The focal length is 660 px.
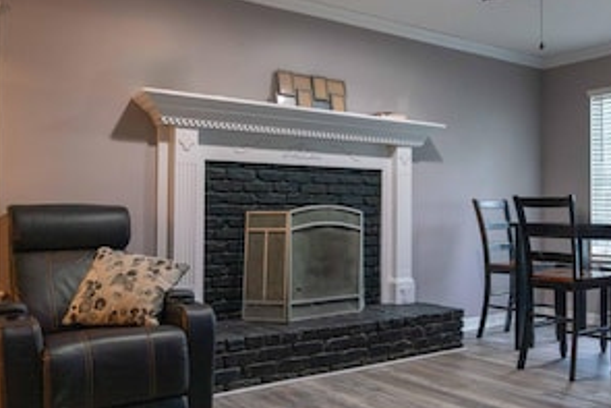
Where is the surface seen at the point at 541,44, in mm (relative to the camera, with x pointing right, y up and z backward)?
(1907, 1282, -5133)

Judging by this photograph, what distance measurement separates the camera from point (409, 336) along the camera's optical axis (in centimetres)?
438

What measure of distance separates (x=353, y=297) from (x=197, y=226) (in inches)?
46.2

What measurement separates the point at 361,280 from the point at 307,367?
2.76 feet

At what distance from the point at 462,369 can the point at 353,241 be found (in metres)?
1.13

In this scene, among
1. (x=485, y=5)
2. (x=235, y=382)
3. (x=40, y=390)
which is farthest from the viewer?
(x=485, y=5)

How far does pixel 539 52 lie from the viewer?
19.0 ft

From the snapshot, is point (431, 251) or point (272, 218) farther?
point (431, 251)

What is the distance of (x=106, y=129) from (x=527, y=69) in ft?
12.7

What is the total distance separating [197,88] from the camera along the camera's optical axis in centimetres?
420

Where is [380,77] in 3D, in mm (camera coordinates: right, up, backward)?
(583, 964, -5005)

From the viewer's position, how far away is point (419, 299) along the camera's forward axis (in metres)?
5.18

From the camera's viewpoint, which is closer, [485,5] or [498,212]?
[485,5]

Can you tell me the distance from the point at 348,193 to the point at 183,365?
2107 mm

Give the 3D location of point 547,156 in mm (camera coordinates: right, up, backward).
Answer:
(2278, 445, -5991)

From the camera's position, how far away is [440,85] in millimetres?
5357

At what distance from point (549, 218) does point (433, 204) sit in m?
1.36

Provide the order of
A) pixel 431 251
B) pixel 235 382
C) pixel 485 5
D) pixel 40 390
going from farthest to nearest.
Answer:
pixel 431 251 > pixel 485 5 > pixel 235 382 > pixel 40 390

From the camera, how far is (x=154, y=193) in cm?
402

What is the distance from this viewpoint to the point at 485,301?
4926 millimetres

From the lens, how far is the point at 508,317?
5005 mm

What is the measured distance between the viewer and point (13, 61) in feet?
11.9

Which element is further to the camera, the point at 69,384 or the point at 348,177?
the point at 348,177
